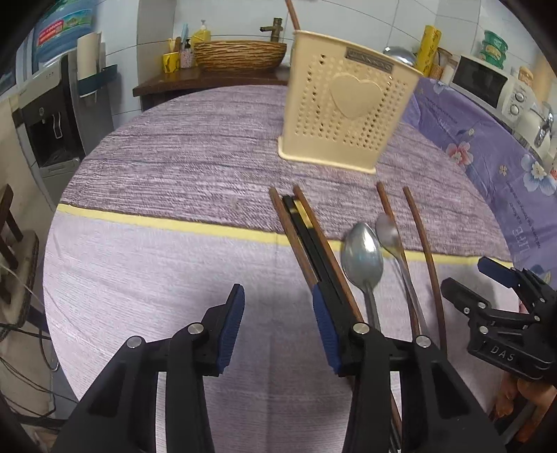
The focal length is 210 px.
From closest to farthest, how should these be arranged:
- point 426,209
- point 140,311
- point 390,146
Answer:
point 140,311
point 426,209
point 390,146

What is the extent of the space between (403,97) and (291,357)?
10.41 inches

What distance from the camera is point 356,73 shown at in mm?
157

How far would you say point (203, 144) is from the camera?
251 millimetres

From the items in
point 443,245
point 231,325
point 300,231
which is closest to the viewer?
point 231,325

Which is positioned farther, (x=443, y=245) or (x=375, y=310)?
(x=443, y=245)

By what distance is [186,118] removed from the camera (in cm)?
30.3

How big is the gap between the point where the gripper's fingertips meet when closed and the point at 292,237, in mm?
52

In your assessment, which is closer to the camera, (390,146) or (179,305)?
(179,305)

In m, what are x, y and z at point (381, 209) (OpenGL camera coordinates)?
(0.114, 0.027, -0.218)

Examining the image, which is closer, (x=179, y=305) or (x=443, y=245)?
(x=179, y=305)

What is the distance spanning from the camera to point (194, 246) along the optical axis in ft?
0.515

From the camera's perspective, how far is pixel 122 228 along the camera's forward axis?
0.511ft

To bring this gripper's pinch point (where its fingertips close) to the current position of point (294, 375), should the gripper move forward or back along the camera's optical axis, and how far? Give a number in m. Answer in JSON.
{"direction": "back", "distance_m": 0.021}

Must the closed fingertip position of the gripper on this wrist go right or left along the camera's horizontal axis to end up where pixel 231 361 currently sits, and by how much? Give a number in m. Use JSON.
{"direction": "left", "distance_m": 0.028}

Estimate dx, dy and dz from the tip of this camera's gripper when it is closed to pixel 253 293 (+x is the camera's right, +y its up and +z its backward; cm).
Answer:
(-1.7, -0.6, -1.1)

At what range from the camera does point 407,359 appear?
0.061 m

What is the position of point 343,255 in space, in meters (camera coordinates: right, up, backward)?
(0.052, -0.017, -0.167)

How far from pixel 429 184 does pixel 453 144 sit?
618 millimetres

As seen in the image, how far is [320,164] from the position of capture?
0.251m

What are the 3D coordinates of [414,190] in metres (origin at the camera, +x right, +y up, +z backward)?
(0.194, 0.062, -0.258)

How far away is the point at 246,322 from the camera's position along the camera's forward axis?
12.8cm

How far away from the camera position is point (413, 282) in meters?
0.163

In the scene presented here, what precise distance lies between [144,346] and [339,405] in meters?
0.115

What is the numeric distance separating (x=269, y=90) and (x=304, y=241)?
0.468 meters

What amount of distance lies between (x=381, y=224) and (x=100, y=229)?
261 millimetres

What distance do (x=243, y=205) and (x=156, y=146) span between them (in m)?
0.171
